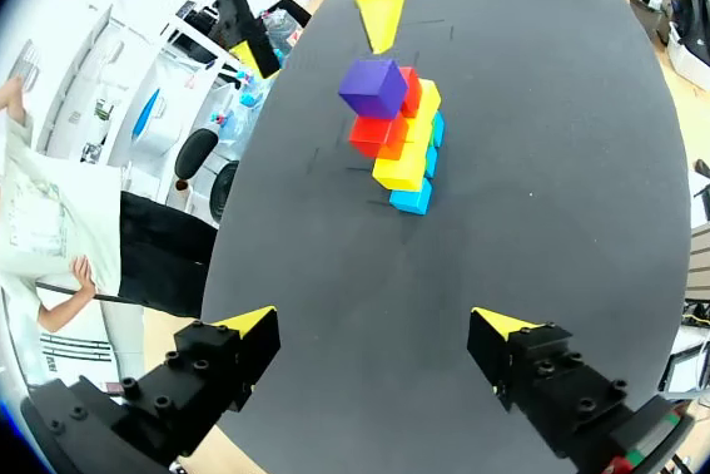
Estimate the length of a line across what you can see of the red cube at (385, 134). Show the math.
Real span ≈ 3.8 cm
Endpoints: (351, 133), (405, 136)
Apparent span = sqrt((405 - 351)^2 + (136 - 133)^2) = 54 px
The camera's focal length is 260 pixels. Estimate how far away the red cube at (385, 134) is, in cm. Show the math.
Depth = focal length * real span / apparent span = 260 * 3.8 / 54 = 18.3 cm
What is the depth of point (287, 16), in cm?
147.4
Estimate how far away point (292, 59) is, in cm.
45.3
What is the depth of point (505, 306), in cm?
21.1
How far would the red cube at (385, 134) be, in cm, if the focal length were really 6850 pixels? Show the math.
Depth = focal length * real span / apparent span = 6850 * 3.8 / 54 = 482.0 cm
